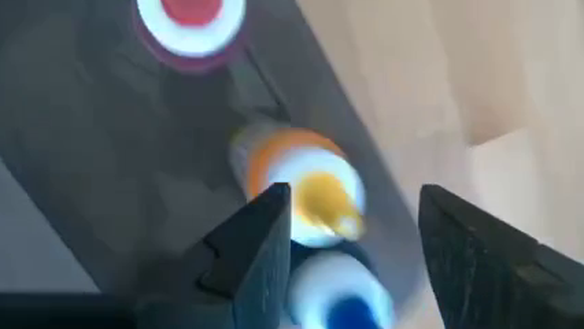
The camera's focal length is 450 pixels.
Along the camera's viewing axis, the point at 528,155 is 253 mm out.
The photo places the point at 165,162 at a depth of 213 mm.
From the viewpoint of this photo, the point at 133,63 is 202 mm away.
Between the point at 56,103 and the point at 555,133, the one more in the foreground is the point at 56,103.
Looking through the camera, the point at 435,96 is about 235 mm away.
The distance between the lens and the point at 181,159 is 215 mm.
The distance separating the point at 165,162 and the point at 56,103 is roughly 54 mm.
